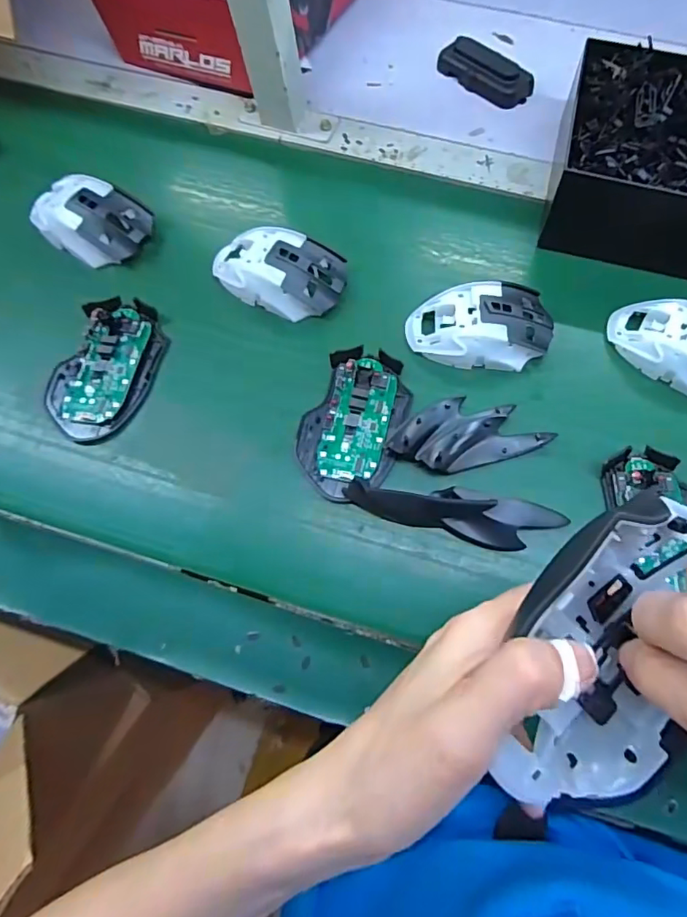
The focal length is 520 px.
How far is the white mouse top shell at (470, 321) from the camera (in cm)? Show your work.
Edge pixels: (405, 322), (553, 329)
True size ≈ 12.0 cm
Size in pixels = √((553 - 405)² + (329 - 322)²) = 148 px
Distance from the camera = focal length × true size / size in pixels = 520 × 12.0 / 148 = 42.2 cm
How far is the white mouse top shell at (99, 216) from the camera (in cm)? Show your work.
Edge pixels: (44, 192), (139, 253)
True size ≈ 9.9 cm
Size in pixels = √((139 - 44)² + (253 - 192)²) = 113 px
Distance from the camera = focal length × true size / size in pixels = 520 × 9.9 / 113 = 45.6 cm
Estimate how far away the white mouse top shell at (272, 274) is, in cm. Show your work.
Edge pixels: (216, 253), (339, 302)
True size ≈ 11.1 cm
Size in pixels = √((339 - 216)² + (302 - 253)²) = 132 px
Distance from the camera = focal length × true size / size in pixels = 520 × 11.1 / 132 = 43.7 cm
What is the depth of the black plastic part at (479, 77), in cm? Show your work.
Edge pixels: (441, 50), (529, 98)
True size ≈ 11.0 cm
Size in pixels = √((529 - 441)² + (98 - 50)²) = 100 px
Distance from the camera = focal length × true size / size in pixels = 520 × 11.0 / 100 = 57.2 cm
